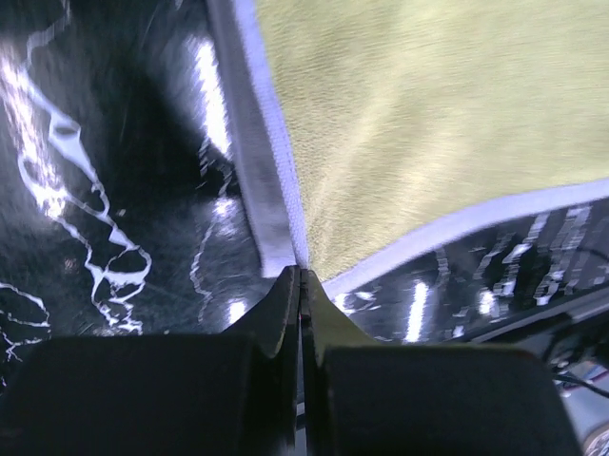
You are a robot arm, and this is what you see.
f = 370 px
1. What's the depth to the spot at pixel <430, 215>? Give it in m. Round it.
It's roughly 0.23 metres from the lens.
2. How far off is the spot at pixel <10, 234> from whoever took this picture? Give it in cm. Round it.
Approximately 14 centimetres.
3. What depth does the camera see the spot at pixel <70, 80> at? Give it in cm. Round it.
The depth is 13 centimetres.
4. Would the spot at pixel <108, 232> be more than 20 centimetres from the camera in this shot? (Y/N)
N.
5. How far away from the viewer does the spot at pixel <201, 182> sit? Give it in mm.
I'd estimate 165 millimetres.
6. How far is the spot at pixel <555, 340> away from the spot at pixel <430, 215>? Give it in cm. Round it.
Roughly 28 centimetres.
